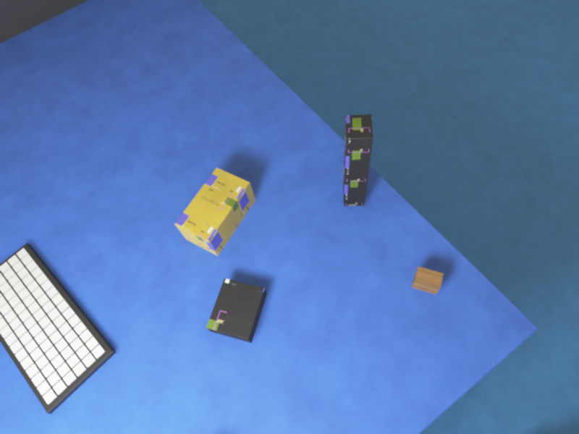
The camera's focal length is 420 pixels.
further back: the box at pixel (237, 310) or point (173, 1):
point (173, 1)
the block at pixel (427, 280) camera range:
27 in
nearer the camera, point (441, 317) or point (430, 70):
point (441, 317)
range the block at pixel (427, 280) to the box at pixel (237, 310):
12 in
point (239, 189) depth from viewpoint:
30 in
depth at point (527, 152):
69 in
lens-to-point (43, 315) distance:
29 in
point (527, 370) camera range:
54 in
